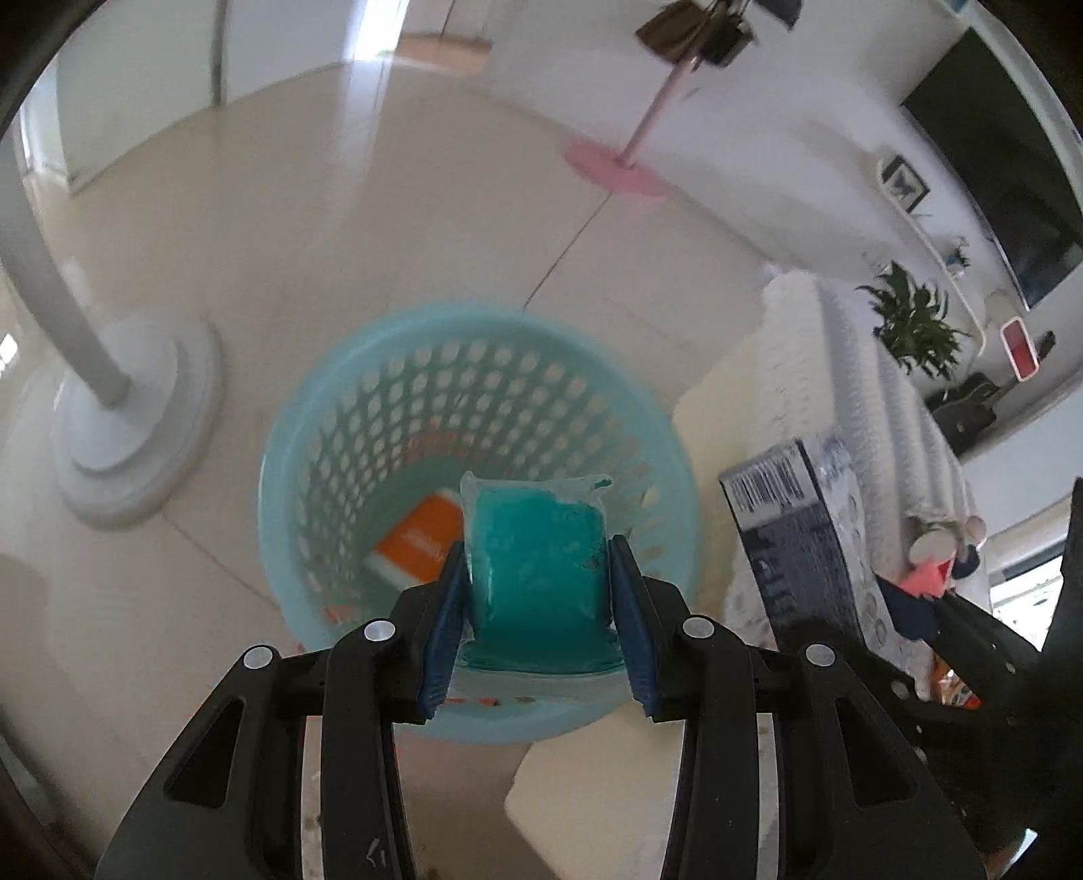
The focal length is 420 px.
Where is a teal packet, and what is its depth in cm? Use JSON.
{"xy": [539, 615], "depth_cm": 10.0}
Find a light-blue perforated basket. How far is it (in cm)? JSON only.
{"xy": [434, 395], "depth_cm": 32.6}
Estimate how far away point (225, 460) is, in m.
0.451
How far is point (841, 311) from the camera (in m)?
0.388
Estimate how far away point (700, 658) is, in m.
0.068
